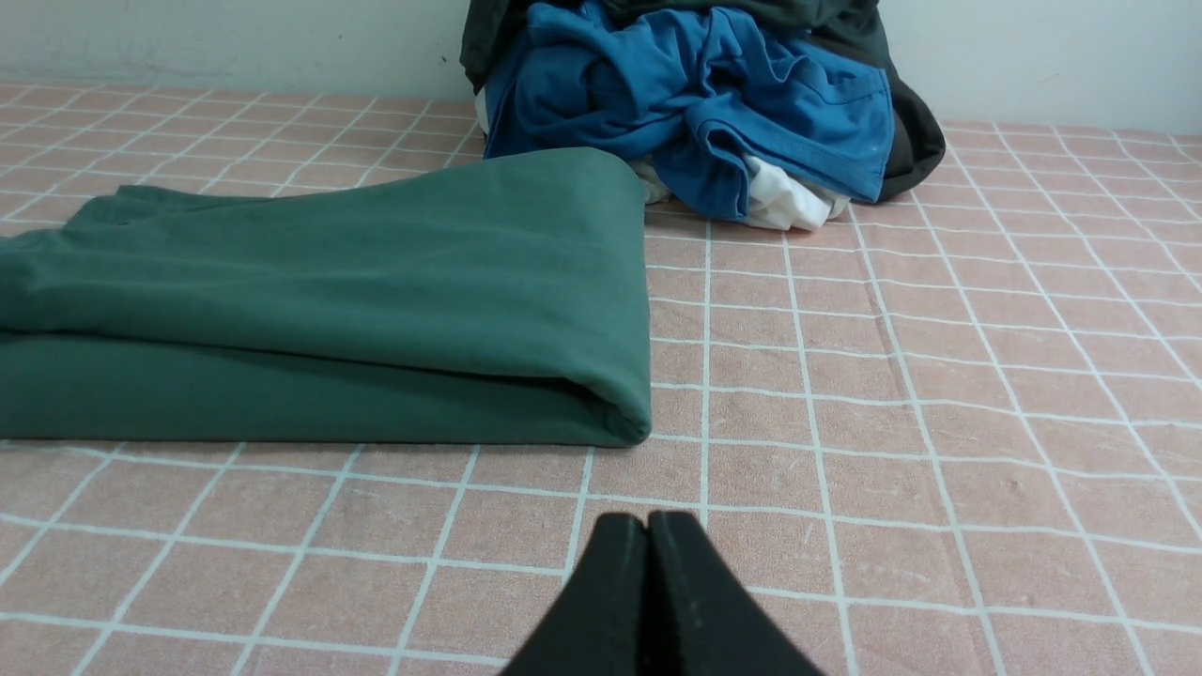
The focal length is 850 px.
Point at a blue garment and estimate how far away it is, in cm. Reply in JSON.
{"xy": [695, 92], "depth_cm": 53.5}
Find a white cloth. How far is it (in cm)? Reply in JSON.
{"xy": [791, 203], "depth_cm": 52.4}
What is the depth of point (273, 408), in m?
0.34
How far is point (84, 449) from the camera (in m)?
0.35
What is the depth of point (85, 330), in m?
0.35
